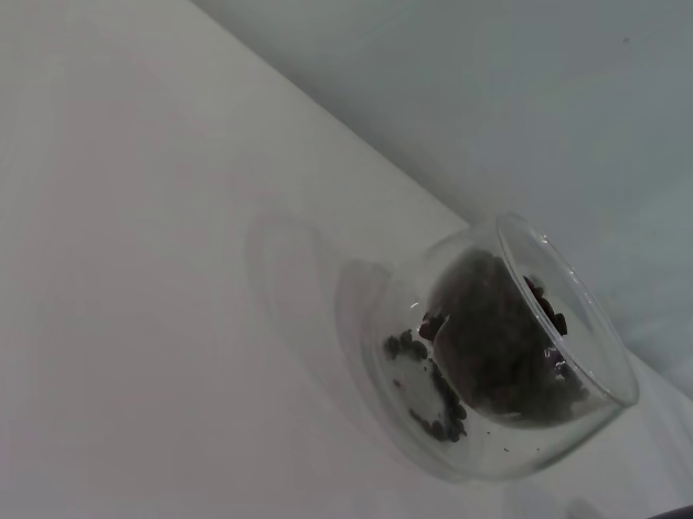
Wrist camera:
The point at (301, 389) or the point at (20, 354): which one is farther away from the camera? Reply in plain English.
The point at (301, 389) sits farther back.

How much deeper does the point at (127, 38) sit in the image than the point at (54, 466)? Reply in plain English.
Depth difference is 5.1 inches.

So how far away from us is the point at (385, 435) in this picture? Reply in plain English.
10.0 inches.

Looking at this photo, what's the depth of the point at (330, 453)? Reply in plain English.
Its depth is about 8.8 inches.

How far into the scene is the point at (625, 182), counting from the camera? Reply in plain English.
19.4 inches, roughly.

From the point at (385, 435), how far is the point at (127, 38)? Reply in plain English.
That's roughly 7.5 inches.

